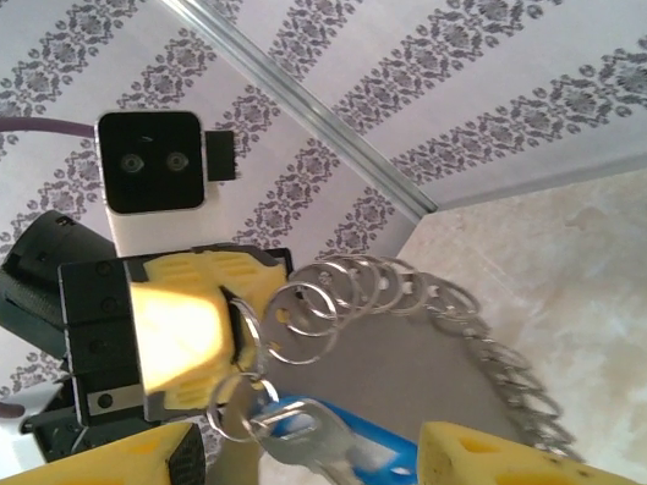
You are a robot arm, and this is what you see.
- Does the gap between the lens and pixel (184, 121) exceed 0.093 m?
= Yes
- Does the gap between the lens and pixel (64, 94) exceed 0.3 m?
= Yes
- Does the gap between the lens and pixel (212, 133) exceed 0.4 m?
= No
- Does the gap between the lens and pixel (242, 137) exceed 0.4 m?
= Yes
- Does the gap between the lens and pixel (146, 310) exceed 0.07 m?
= Yes
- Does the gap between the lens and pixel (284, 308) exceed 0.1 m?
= Yes
